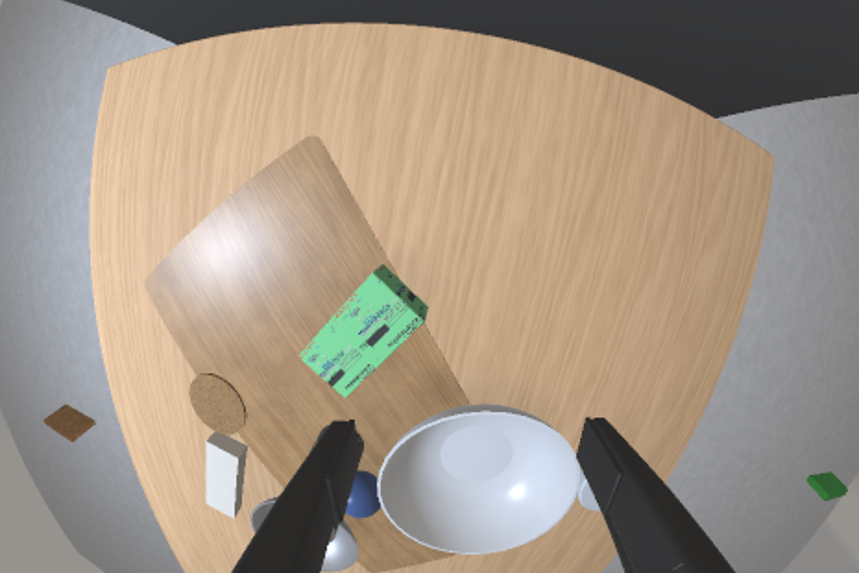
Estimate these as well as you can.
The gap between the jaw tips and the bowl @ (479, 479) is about thirty-two centimetres.
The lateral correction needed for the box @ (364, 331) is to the left.
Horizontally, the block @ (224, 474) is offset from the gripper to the left.
